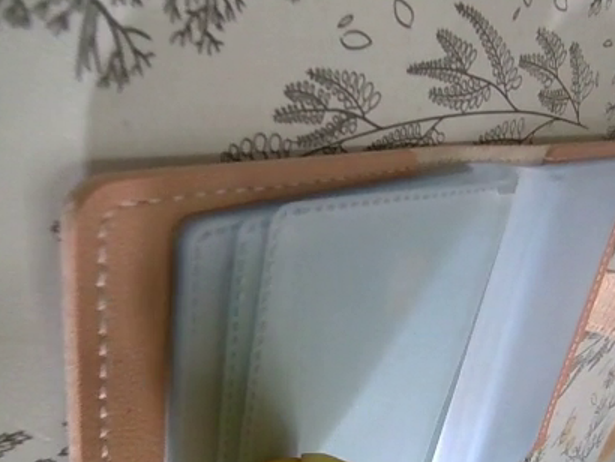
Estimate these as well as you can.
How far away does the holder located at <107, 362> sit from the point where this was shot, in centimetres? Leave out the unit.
7.0

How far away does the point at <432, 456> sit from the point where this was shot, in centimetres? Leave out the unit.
14.3

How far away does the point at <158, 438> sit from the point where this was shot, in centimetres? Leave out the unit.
7.9

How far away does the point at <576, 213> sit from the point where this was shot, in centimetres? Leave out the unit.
15.1

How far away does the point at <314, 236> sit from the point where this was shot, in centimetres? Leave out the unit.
8.4

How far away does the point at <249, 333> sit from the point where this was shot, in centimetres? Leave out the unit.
8.1

